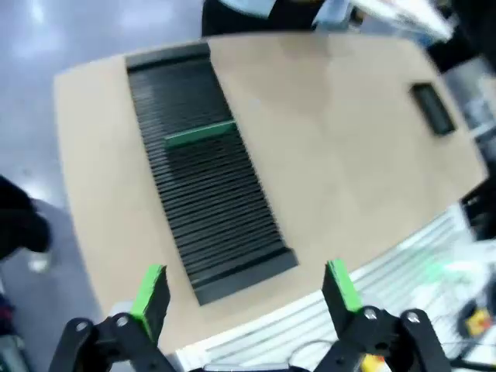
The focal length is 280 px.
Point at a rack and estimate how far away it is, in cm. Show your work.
Position in the image: (205, 167)
Edge pixels: (156, 186), (245, 149)
Size in pixels = sqrt((245 - 156)^2 + (186 - 149)^2) = 96 px
Physical size: about 17.1 cm
Distance from the camera = focal length * physical size / size in pixels = 280 * 17.1 / 96 = 49.9 cm
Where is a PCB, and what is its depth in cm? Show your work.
Position in the image: (200, 134)
Edge pixels: (164, 143), (235, 123)
Size in pixels = sqrt((235 - 164)^2 + (143 - 123)^2) = 74 px
Physical size: about 13.0 cm
Distance from the camera = focal length * physical size / size in pixels = 280 * 13.0 / 74 = 49.2 cm
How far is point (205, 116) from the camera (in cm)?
50.1
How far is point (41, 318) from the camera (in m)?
1.004
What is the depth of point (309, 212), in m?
0.525
